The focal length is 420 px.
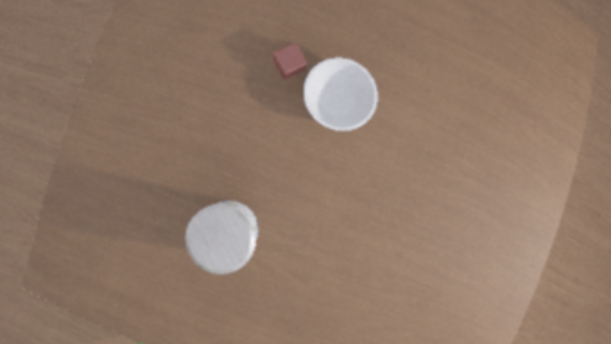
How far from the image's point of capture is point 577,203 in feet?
4.829

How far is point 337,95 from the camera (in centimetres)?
54.7

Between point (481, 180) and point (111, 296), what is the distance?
1.795ft

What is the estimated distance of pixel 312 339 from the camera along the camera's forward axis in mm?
538

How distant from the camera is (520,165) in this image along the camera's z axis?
572 millimetres

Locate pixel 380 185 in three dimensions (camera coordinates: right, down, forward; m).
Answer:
(0.100, 0.016, 0.552)

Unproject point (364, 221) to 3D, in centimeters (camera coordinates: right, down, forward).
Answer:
(7.9, 6.4, 54.8)

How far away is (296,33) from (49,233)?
44.8cm

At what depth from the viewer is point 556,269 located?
145.5 centimetres

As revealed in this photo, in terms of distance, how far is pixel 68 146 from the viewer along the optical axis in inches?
20.35

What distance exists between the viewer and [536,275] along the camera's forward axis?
571mm

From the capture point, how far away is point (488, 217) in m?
0.565
